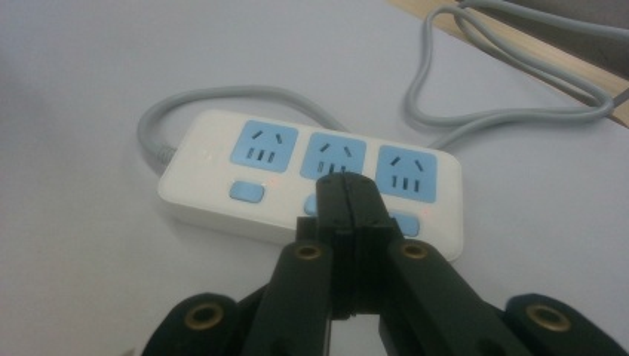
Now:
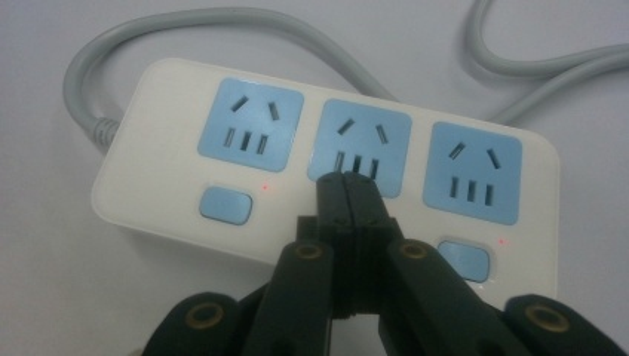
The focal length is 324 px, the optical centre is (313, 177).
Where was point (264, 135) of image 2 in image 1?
[273, 152]
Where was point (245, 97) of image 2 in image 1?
[261, 131]
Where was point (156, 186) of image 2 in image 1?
[202, 180]
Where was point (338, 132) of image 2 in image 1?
[320, 151]
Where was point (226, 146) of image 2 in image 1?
[248, 157]
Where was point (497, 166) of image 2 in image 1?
[421, 170]
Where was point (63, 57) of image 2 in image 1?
[132, 114]
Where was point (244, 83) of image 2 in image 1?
[260, 123]
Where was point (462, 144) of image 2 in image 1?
[398, 157]
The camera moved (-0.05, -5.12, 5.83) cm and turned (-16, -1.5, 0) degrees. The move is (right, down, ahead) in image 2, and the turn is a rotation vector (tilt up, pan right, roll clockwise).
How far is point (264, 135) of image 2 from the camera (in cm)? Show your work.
Same point in image 1: (273, 152)
Lens distortion: small
Without the rotation = (273, 152) rotated by (16, 1.5, 0) degrees = (279, 57)
Shift in y = 57 − 135 = -78 px
Pixels from centre = 57 − 177 = -120 px
Depth = (focal length × move down − pixels from centre × move ahead) ÷ shift = (324 × (-5.12) − (-120) × 5.83) ÷ (-78) = (-1658.88 − (-699.6)) ÷ (-78) = -959.28 ÷ (-78) = 12.3 cm
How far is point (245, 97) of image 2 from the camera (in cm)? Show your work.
Same point in image 1: (261, 131)
Lens distortion: small
Without the rotation = (261, 131) rotated by (16, 1.5, 0) degrees = (266, 33)
Shift in y = 33 − 97 = -64 px
Pixels from centre = 33 − 177 = -144 px
Depth = (focal length × move down − pixels from centre × move ahead) ÷ shift = (324 × (-5.12) − (-144) × 5.83) ÷ (-64) = (-1658.88 − (-839.52)) ÷ (-64) = -819.36 ÷ (-64) = 12.8 cm
